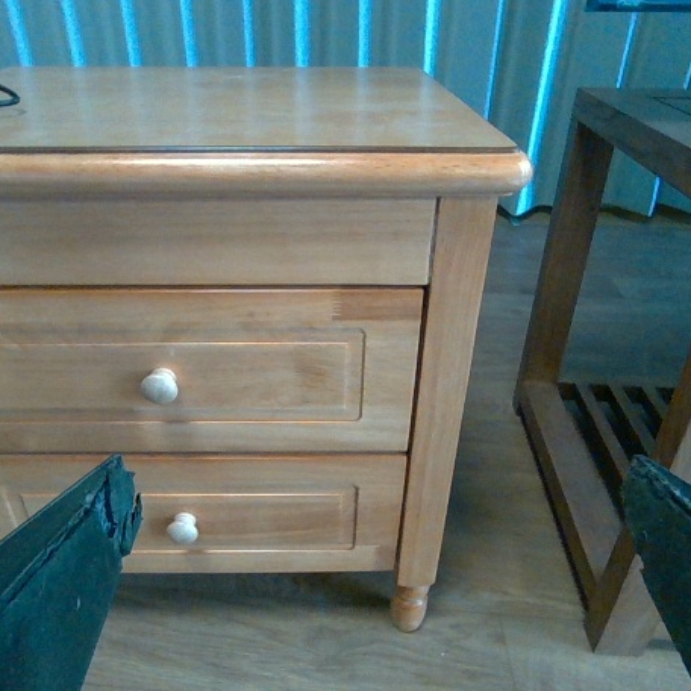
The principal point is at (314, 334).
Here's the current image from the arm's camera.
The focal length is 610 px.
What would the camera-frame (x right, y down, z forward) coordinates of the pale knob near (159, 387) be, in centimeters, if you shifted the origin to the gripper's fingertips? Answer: (-11.6, 1.4, 32.2)
